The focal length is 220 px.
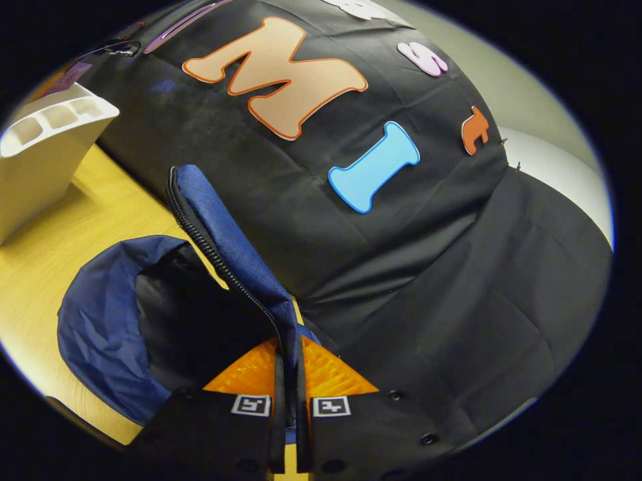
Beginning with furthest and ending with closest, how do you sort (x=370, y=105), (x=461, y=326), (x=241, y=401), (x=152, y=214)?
(x=461, y=326)
(x=370, y=105)
(x=152, y=214)
(x=241, y=401)

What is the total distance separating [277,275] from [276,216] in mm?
213

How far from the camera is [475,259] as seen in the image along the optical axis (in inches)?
27.28

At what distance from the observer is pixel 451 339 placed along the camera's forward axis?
60.5cm

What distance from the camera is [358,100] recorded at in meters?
0.426

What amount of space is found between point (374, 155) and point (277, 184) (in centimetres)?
27.2

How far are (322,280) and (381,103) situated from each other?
0.627 meters

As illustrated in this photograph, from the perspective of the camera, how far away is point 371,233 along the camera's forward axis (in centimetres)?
63.1

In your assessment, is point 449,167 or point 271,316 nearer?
point 271,316

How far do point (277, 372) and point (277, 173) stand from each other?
471 millimetres

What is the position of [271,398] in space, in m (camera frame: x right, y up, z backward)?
(-0.018, -0.076, -0.066)

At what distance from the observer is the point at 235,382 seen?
74 millimetres

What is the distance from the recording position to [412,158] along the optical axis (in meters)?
0.559

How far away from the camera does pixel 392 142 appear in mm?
517

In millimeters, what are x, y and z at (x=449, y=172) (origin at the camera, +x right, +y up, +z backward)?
(465, 271, -629)

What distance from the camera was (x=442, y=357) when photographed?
1.921 ft

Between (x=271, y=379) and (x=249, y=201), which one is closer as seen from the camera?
(x=271, y=379)
